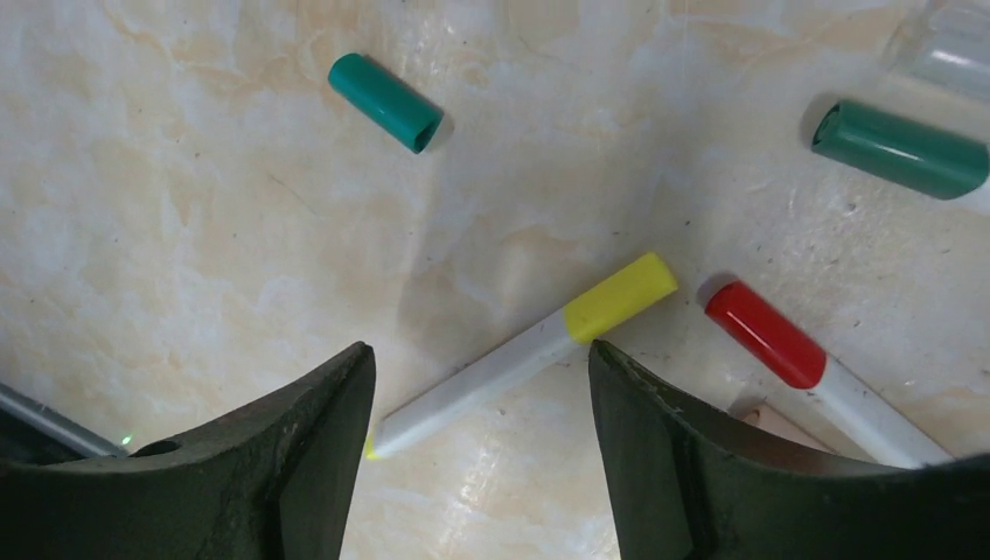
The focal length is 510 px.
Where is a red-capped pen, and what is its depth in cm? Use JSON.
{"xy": [765, 334], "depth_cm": 12.7}
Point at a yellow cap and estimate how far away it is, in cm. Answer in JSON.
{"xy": [621, 298], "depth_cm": 13.7}
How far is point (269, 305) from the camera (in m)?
0.183
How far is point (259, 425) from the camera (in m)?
0.084
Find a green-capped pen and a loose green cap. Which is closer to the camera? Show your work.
Green-capped pen: pixel (899, 147), depth ≈ 10.5 cm
Loose green cap: pixel (385, 103), depth ≈ 13.4 cm
Compare the depths: 10.5 < 13.4
Answer: green-capped pen
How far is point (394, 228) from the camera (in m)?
0.157
